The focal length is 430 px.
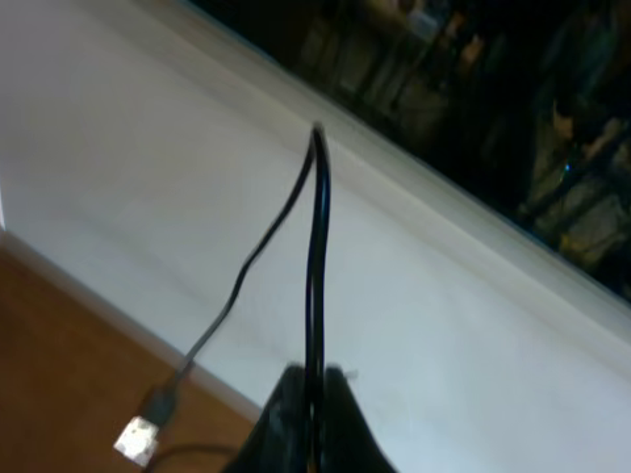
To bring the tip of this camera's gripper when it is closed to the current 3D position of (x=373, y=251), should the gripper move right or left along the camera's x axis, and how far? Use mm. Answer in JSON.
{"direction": "right", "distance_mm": 49}

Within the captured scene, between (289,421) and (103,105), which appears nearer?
(289,421)

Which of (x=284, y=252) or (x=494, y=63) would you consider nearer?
(x=284, y=252)

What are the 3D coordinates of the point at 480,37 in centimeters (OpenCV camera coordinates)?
(50.5, -60.9, 128.8)

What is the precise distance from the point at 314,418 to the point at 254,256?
0.36 meters

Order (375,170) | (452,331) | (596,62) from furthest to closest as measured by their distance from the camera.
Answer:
(596,62), (452,331), (375,170)

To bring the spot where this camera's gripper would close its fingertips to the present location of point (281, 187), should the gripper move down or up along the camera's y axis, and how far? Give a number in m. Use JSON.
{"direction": "up", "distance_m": 0.077}

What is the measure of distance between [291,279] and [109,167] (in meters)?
0.22

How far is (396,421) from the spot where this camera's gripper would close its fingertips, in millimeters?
412

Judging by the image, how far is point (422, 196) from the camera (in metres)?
0.33

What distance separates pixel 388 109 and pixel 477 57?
1.042ft

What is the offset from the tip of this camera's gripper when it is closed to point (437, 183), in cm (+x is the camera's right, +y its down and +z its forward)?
(9.8, -7.7, 24.8)

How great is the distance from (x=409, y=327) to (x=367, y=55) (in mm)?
1193

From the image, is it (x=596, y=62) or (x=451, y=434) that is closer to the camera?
(x=451, y=434)

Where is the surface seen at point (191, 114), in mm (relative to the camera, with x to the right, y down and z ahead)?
(-107, -105, 369)

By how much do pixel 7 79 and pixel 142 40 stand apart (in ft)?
0.62

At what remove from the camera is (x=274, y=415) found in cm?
7.0

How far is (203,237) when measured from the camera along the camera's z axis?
1.426 feet

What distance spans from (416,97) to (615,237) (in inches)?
31.94

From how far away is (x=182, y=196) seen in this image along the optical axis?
420 mm

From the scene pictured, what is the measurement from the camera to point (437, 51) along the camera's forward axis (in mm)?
1321

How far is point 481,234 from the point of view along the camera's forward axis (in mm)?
331

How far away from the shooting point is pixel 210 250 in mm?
438

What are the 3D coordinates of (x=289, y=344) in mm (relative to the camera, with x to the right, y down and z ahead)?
(-28, 117, 462)

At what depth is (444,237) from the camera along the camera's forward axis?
0.33m

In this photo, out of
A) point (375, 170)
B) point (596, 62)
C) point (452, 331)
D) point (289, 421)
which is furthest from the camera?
point (596, 62)

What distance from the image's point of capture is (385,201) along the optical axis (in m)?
0.34
